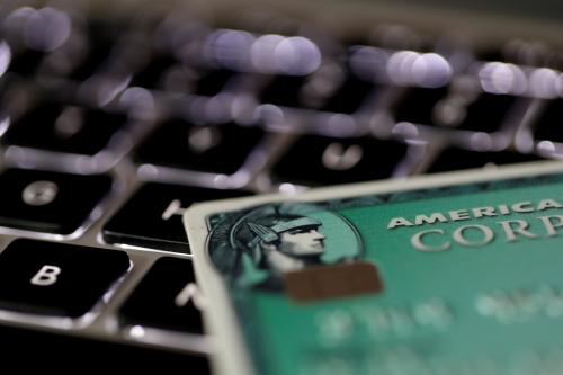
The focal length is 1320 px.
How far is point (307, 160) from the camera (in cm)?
19.8
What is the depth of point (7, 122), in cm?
21.3
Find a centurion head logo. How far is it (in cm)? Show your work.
Pixel: (279, 242)
Edges: (209, 251), (357, 233)
Size in pixels = √((357 − 209)² + (251 − 233)²) = 149 px
True size ≈ 1.9 cm
Distance from the camera = focal length × true size ÷ size in pixels = 1320 × 1.9 ÷ 149 = 16.8 cm
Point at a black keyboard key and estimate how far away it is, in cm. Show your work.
Pixel: (159, 216)
Edges: (104, 238), (247, 193)
Size in pixels = √((247 − 104)² + (238 − 193)²) = 150 px
True size ≈ 2.1 cm
Distance from the camera = focal length × true size ÷ size in pixels = 1320 × 2.1 ÷ 150 = 18.5 cm
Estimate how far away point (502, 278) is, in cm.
16.1
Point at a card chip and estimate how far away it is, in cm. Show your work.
Pixel: (332, 282)
Edges: (285, 286), (378, 277)
Size in pixels = √((378 − 285)² + (286 − 277)²) = 93 px
True size ≈ 1.1 cm
Distance from the camera = focal length × true size ÷ size in pixels = 1320 × 1.1 ÷ 93 = 15.6 cm
